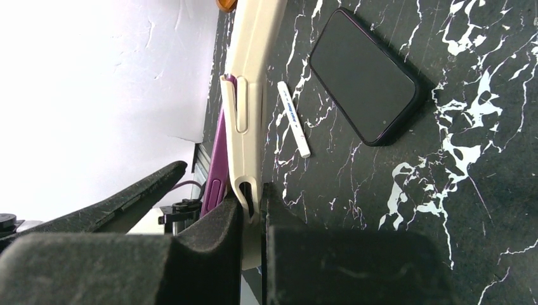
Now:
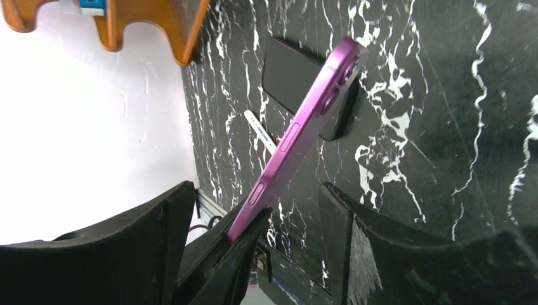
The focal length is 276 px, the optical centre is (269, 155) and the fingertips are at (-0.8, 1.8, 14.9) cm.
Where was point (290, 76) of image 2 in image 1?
[348, 60]
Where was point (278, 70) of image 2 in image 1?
[335, 48]
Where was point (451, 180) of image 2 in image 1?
[506, 238]
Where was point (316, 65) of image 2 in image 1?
[386, 56]
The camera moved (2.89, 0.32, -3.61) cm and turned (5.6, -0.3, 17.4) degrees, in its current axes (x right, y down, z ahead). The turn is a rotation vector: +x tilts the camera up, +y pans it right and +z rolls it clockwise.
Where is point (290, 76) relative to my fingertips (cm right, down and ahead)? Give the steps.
In image 1: (348, 60)
Lens distortion: small
With the camera's turn undone = (348, 60) rotated by (-5.6, 0.3, -17.4) degrees = (320, 70)
Parallax in x = 320 − 290 = 30 px
Pixels from centre = 320 − 269 = 51 px
Depth = (focal length × move right − pixels from centre × move ahead) ÷ parallax = (276 × 2.89 − 51 × (-3.61)) ÷ 30 = (797.64 − (-184.11)) ÷ 30 = 981.75 ÷ 30 = 32.7 cm
Right of the camera = (x − centre x) × depth ÷ focal length = (290 − 269) × 32.7 ÷ 276 = 2.5 cm
Down from the camera = (y − centre y) × depth ÷ focal length = (76 − 155) × 32.7 ÷ 276 = -9.4 cm
Offset = (right, down, depth) − fingertips = (2.5, -9.4, 32.7) − (-0.8, 1.8, 14.9) = (3.3, -11.2, 17.8) cm
Is that point where the fingertips would close? no
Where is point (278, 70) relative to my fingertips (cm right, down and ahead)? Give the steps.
In image 1: (335, 48)
Lens distortion: small
With the camera's turn undone = (335, 48) rotated by (-5.6, 0.3, -17.4) degrees = (304, 63)
Parallax in x = 304 − 278 = 26 px
Pixels from centre = 304 − 269 = 35 px
Depth = (focal length × move right − pixels from centre × move ahead) ÷ parallax = (276 × 2.89 − 35 × (-3.61)) ÷ 26 = (797.64 − (-126.35)) ÷ 26 = 923.99 ÷ 26 = 35.5 cm
Right of the camera = (x − centre x) × depth ÷ focal length = (278 − 269) × 35.5 ÷ 276 = 1.2 cm
Down from the camera = (y − centre y) × depth ÷ focal length = (70 − 155) × 35.5 ÷ 276 = -10.9 cm
Offset = (right, down, depth) − fingertips = (1.2, -10.9, 35.5) − (-0.8, 1.8, 14.9) = (2.0, -12.7, 20.6) cm
Is that point where the fingertips would close? no
